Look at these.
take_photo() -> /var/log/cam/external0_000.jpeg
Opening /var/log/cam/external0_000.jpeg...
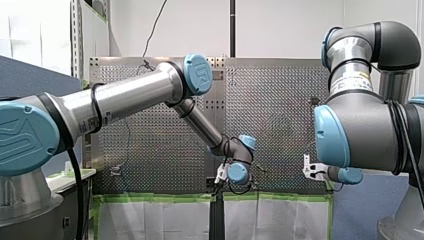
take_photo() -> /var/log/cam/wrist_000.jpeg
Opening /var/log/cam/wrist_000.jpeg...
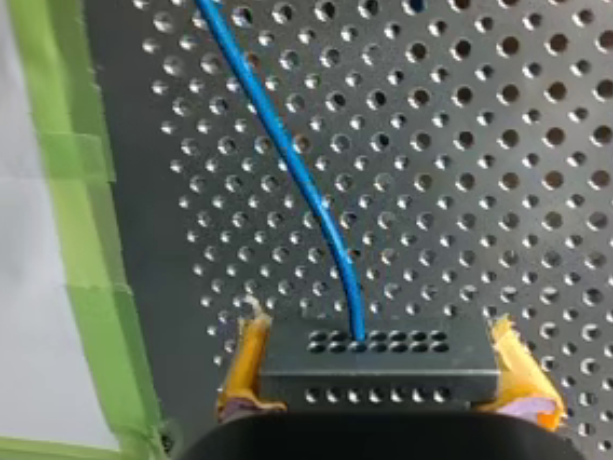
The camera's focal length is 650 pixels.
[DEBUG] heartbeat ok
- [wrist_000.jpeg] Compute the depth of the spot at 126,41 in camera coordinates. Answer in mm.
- 332 millimeters
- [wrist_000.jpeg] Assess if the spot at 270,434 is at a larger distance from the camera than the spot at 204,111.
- no
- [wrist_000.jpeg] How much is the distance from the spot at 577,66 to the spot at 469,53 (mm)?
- 47 millimeters
